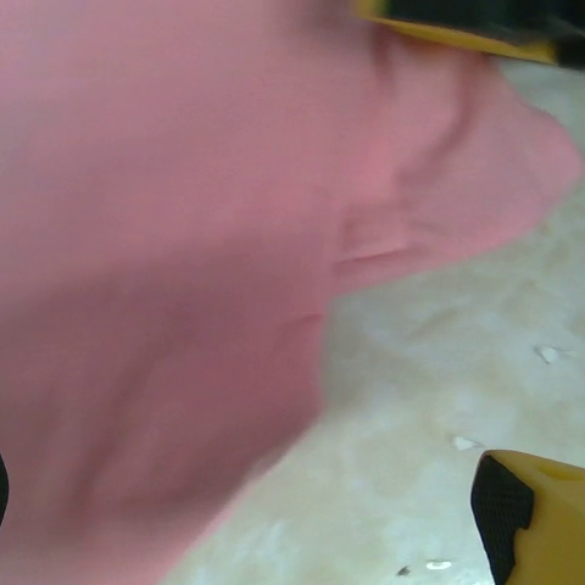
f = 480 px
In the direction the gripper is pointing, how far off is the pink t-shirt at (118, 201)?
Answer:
Along the gripper's pointing direction, the pink t-shirt lies ahead of the fingertips by 11.9 cm.
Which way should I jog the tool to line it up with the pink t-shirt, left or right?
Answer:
For alignment with the pink t-shirt, the direction of travel is left.
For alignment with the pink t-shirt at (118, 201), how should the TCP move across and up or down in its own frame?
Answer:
To center the pink t-shirt at (118, 201) on the tool axis, the gripper moves 4.8 cm to the left and 2.2 cm up.
